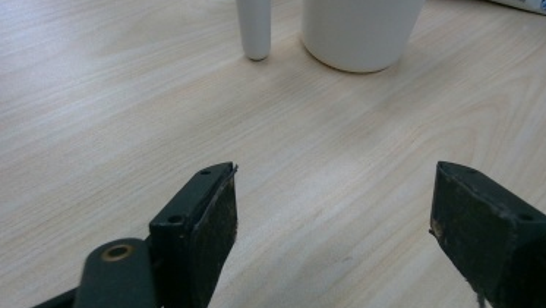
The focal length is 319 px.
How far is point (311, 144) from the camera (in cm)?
16.4
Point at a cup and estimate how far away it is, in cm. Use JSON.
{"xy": [361, 20], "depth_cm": 17.1}
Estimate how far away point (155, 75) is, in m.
0.183
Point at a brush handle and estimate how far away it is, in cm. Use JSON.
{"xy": [252, 20], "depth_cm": 17.4}
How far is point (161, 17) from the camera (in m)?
0.217
